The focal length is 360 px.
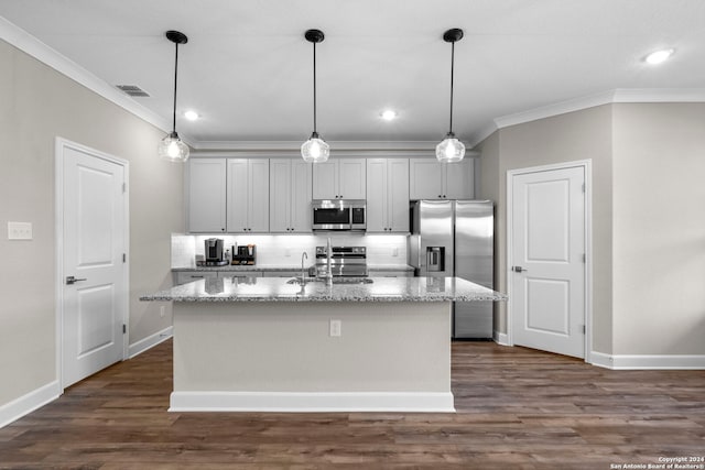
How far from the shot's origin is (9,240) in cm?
245

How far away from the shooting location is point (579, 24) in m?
2.41

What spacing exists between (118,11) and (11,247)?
68.2 inches

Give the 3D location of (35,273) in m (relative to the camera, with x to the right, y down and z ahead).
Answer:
(-2.33, 0.28, 2.64)

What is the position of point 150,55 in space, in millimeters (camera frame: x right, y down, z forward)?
(-1575, -1399, 2799)

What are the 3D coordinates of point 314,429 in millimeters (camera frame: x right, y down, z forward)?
(-251, 1288, 2373)

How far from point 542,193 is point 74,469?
178 inches

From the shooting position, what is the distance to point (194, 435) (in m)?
2.31

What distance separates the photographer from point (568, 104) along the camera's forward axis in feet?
12.2

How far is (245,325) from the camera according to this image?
264cm

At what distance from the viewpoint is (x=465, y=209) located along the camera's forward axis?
14.7 ft

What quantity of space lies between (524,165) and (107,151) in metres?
4.37

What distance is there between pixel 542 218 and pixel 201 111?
3.98 m

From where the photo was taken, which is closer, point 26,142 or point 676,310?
point 26,142

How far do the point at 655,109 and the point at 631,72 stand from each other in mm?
708

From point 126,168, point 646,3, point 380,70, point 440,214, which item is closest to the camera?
point 646,3

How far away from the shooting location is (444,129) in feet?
15.0

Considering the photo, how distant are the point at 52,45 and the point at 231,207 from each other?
2659 mm

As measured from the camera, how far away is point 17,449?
214 cm

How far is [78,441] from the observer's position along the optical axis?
2.24 metres

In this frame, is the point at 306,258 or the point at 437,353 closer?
the point at 437,353

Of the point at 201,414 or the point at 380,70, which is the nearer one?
the point at 201,414

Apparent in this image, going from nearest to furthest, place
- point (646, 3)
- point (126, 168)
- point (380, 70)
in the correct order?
point (646, 3)
point (380, 70)
point (126, 168)
